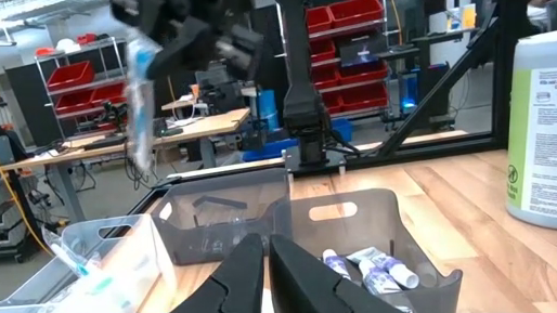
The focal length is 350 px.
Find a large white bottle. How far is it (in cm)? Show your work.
Pixel: (542, 130)
Edges: (541, 35), (541, 225)
Apparent size = 225 − 35 = 190 px
True size ≈ 21.2 cm
Depth = focal length × true size ÷ apparent size = 350 × 21.2 ÷ 190 = 39.1 cm
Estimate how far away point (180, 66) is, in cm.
36.9
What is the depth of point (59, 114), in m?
4.817
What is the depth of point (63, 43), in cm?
474.5
